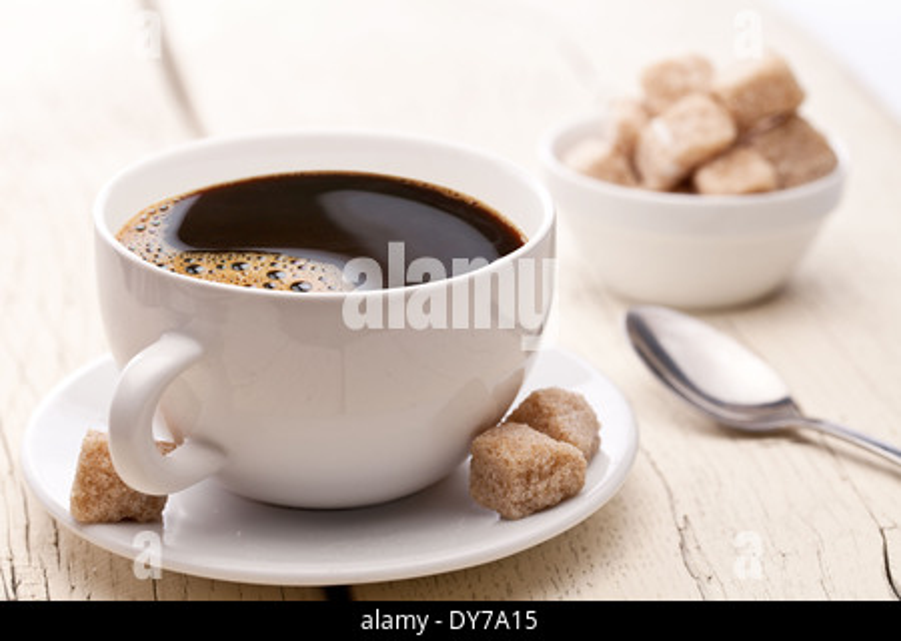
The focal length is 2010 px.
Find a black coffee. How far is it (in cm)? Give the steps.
Position in the image: (319, 229)
Endpoints: (119, 233), (515, 229)
Apparent size = sqrt((515 - 119)^2 + (233 - 229)^2) = 396 px
True size: about 9.3 cm
Distance from the camera = focal length * true size / apparent size = 2010 * 9.3 / 396 = 47.2 cm
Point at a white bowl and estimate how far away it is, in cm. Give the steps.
Position in the image: (687, 231)
Endpoints: (559, 207), (807, 247)
Apparent size = sqrt((807 - 559)^2 + (247 - 207)^2) = 251 px
True size: about 7.5 cm
Distance from the camera = focal length * true size / apparent size = 2010 * 7.5 / 251 = 60.1 cm
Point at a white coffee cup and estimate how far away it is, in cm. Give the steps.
Position in the image: (307, 347)
Endpoints: (123, 371), (547, 299)
Apparent size = sqrt((547 - 123)^2 + (371 - 299)^2) = 430 px
True size: about 9.4 cm
Distance from the camera = focal length * true size / apparent size = 2010 * 9.4 / 430 = 43.9 cm
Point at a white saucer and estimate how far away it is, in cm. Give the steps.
Position in the image: (323, 535)
Endpoints: (41, 499), (617, 487)
Apparent size = sqrt((617 - 41)^2 + (499 - 487)^2) = 576 px
True size: about 12.8 cm
Distance from the camera = focal length * true size / apparent size = 2010 * 12.8 / 576 = 44.7 cm
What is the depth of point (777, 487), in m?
0.493
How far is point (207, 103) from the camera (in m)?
0.773
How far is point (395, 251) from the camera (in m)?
0.461
